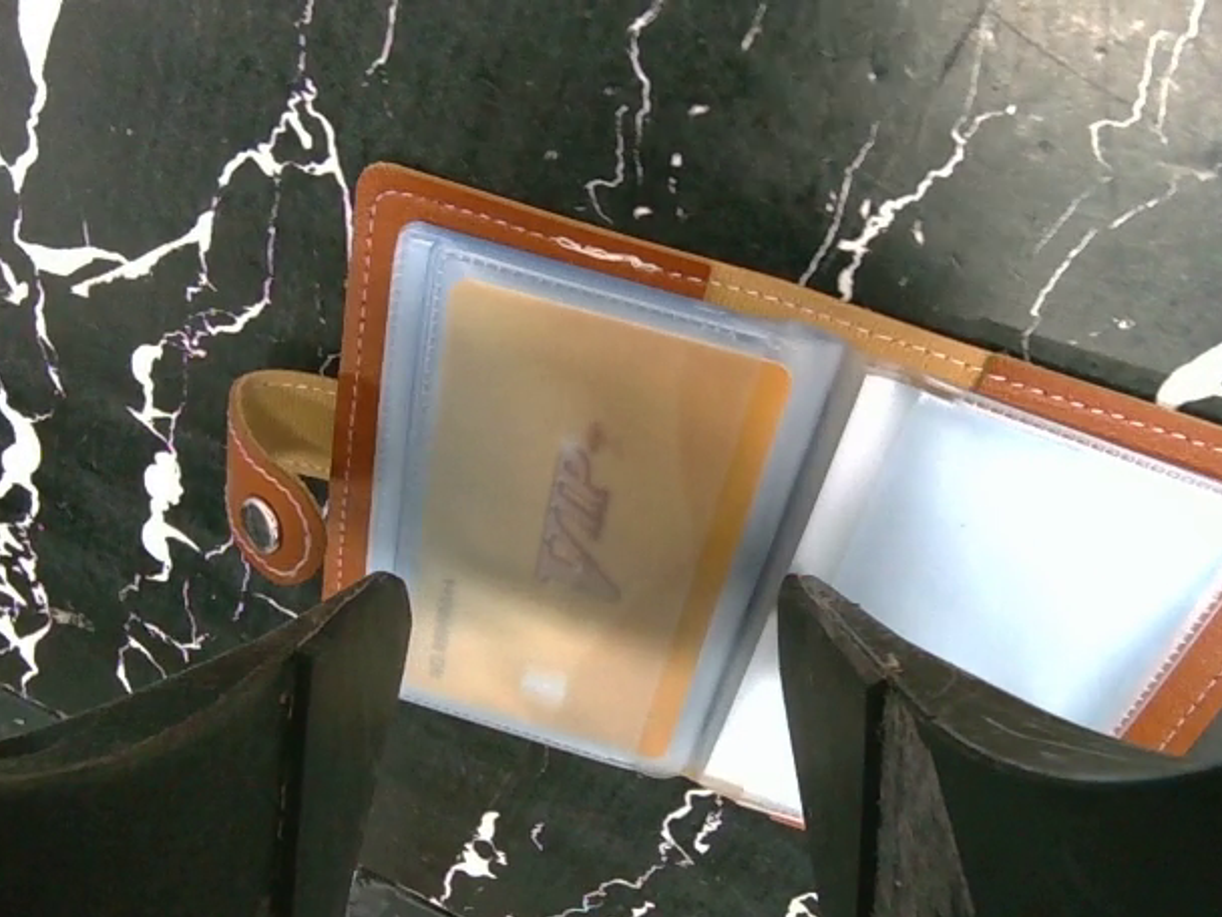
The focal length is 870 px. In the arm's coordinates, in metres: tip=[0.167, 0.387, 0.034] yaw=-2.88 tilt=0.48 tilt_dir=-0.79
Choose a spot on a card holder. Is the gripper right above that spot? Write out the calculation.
Card holder: pixel (1096, 543)
Going straight down, the gripper lands at: (594, 579)
Gap right in the picture ≈ 0.080 m
Gap up in the picture ≈ 0.016 m
Picture right, in the arm's axes = (cos(yaw), sin(yaw)) = (cos(-2.88), sin(-2.88)) = (-0.966, -0.259)
Picture up, in the arm's axes = (-sin(yaw), cos(yaw)) = (0.259, -0.966)
Move = gap right * picture right + gap up * picture up = 0.080 * (-0.966, -0.259) + 0.016 * (0.259, -0.966) = (-0.073, -0.036) m
Target = tip + move = (0.167, 0.387) + (-0.073, -0.036) = (0.094, 0.351) m
Distance to move = sqrt((-0.073)^2 + (-0.036)^2) = 0.081 m
Lined up (within 0.02 m)? 0.081 >= 0.02, so no
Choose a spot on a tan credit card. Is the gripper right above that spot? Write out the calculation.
Tan credit card: pixel (603, 427)
Going straight down, the gripper lands at: (594, 579)
Gap right in the picture ≈ 0.003 m
Gap up in the picture ≈ 0.029 m
Picture right, in the arm's axes = (cos(yaw), sin(yaw)) = (cos(-2.88), sin(-2.88)) = (-0.966, -0.259)
Picture up, in the arm's axes = (-sin(yaw), cos(yaw)) = (0.259, -0.966)
Move = gap right * picture right + gap up * picture up = 0.003 * (-0.966, -0.259) + 0.029 * (0.259, -0.966) = (0.005, -0.029) m
Target = tip + move = (0.167, 0.387) + (0.005, -0.029) = (0.172, 0.358) m
Distance to move = sqrt(0.005^2 + (-0.029)^2) = 0.029 m
Lined up (within 0.02 m)? 0.029 >= 0.02, so no
